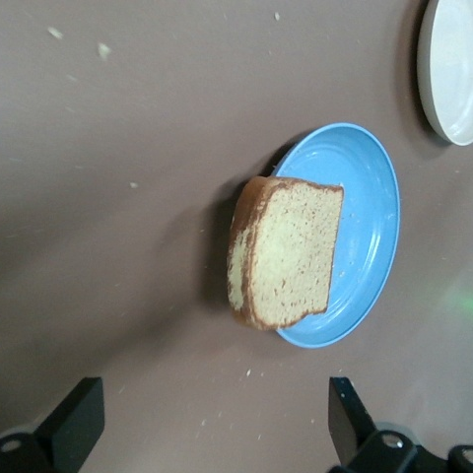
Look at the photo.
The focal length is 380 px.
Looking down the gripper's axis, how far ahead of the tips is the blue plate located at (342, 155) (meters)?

0.200 meters more.

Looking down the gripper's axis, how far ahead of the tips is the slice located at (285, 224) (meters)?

0.100 meters more.

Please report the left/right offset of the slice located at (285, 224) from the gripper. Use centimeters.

Close to 4.0 centimeters to the right.

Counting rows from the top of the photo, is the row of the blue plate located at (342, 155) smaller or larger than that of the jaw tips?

The row number is smaller for the blue plate located at (342, 155).

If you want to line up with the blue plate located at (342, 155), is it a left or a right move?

I'm going with right.

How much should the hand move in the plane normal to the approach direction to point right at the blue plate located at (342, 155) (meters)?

Shift 0.103 meters to the right and 0.124 meters up.

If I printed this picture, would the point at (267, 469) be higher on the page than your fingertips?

No.

